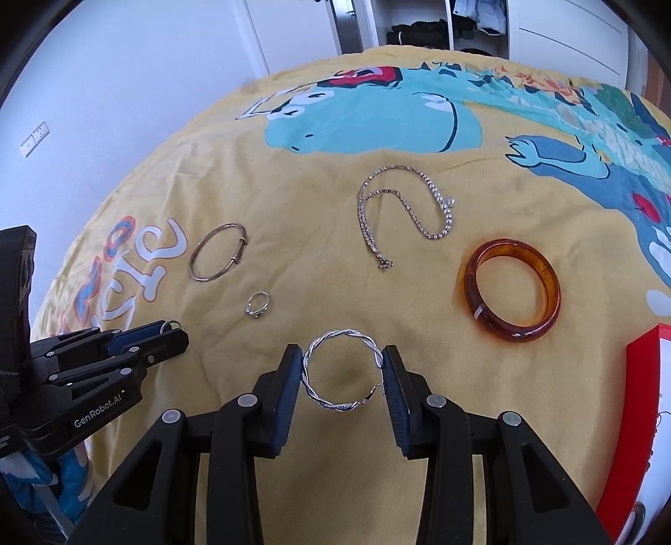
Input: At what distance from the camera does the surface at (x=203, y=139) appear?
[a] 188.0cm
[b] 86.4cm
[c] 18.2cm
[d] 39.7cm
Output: [d] 39.7cm
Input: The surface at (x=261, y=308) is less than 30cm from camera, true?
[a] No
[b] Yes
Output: [b] Yes
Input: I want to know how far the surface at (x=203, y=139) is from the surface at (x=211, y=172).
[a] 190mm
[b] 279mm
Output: [a] 190mm
